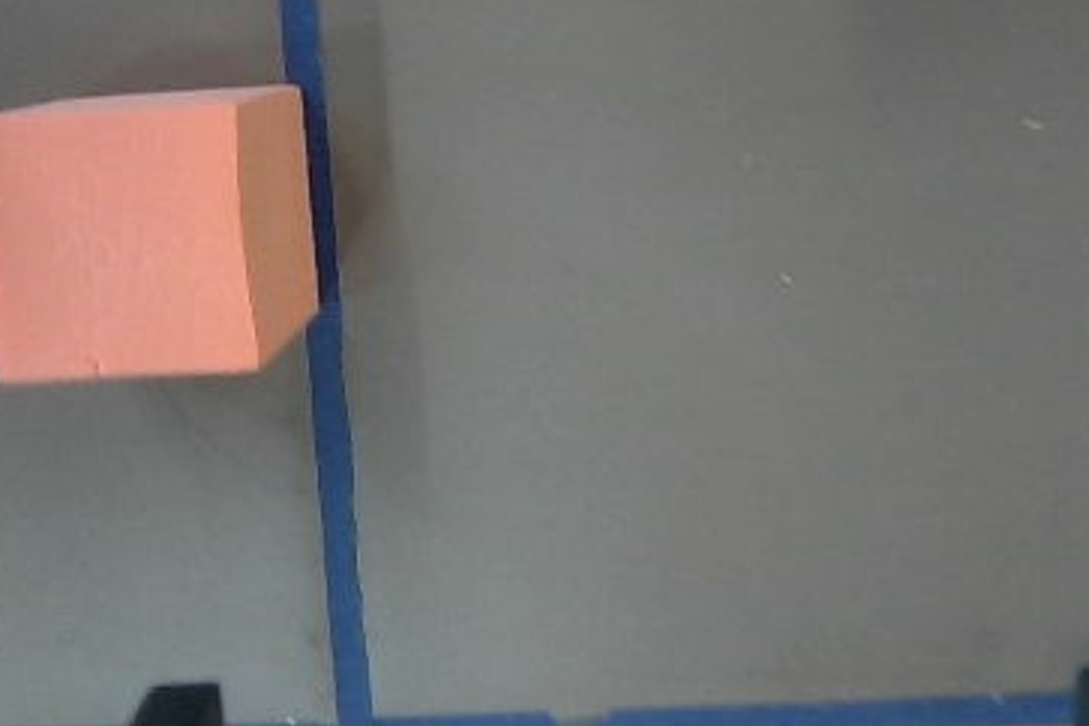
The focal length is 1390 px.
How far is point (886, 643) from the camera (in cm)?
37.2
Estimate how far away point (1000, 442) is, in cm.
36.2
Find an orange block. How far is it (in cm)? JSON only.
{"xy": [148, 217], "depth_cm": 30.2}
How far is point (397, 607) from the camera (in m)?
0.38
